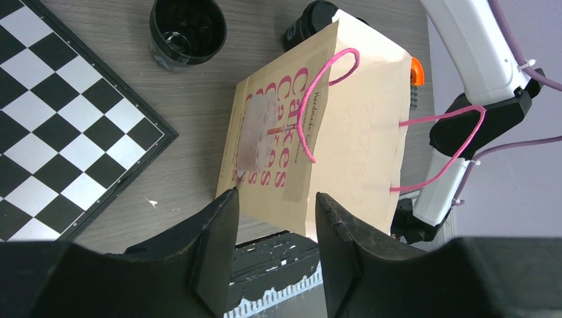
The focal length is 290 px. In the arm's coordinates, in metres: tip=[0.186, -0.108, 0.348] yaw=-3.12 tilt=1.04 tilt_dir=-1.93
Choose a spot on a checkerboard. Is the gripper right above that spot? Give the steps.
Checkerboard: at (85, 135)
Where the gripper would land: (159, 183)
Error right in the picture ~ -0.097 m
Error up in the picture ~ 0.063 m
Picture right, in the arm's axes = (cos(yaw), sin(yaw)) = (cos(-3.12), sin(-3.12)) = (-1.000, -0.022)
Picture up, in the arm's axes = (-sin(yaw), cos(yaw)) = (0.022, -1.000)
Move = error right * picture right + error up * picture up = -0.097 * (-1.000, -0.022) + 0.063 * (0.022, -1.000) = (0.098, -0.061) m
Goal = tip + move = (0.186, -0.108) + (0.098, -0.061) = (0.284, -0.169) m
Length of the move = sqrt(0.098**2 + (-0.061)**2) = 0.115 m
Lined up (within 0.02 m)? 0.115 >= 0.02, so no
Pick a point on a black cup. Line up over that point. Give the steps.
Black cup: at (188, 23)
Where the gripper would land: (159, 183)
Error right in the picture ~ 0.021 m
Error up in the picture ~ 0.229 m
Picture right, in the arm's axes = (cos(yaw), sin(yaw)) = (cos(-3.12), sin(-3.12)) = (-1.000, -0.022)
Picture up, in the arm's axes = (-sin(yaw), cos(yaw)) = (0.022, -1.000)
Move = error right * picture right + error up * picture up = 0.021 * (-1.000, -0.022) + 0.229 * (0.022, -1.000) = (-0.016, -0.229) m
Goal = tip + move = (0.186, -0.108) + (-0.016, -0.229) = (0.170, -0.337) m
Length of the move = sqrt((-0.016)**2 + (-0.229)**2) = 0.230 m
Lined up already (within 0.02 m)? 0.230 >= 0.02, so no
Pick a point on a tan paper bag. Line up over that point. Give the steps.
Tan paper bag: at (358, 108)
Where the gripper would land: (159, 183)
Error right in the picture ~ 0.137 m
Error up in the picture ~ 0.077 m
Picture right, in the arm's axes = (cos(yaw), sin(yaw)) = (cos(-3.12), sin(-3.12)) = (-1.000, -0.022)
Picture up, in the arm's axes = (-sin(yaw), cos(yaw)) = (0.022, -1.000)
Move = error right * picture right + error up * picture up = 0.137 * (-1.000, -0.022) + 0.077 * (0.022, -1.000) = (-0.135, -0.080) m
Goal = tip + move = (0.186, -0.108) + (-0.135, -0.080) = (0.051, -0.188) m
Length of the move = sqrt((-0.135)**2 + (-0.080)**2) = 0.157 m
Lined up already (within 0.02 m)? 0.157 >= 0.02, so no
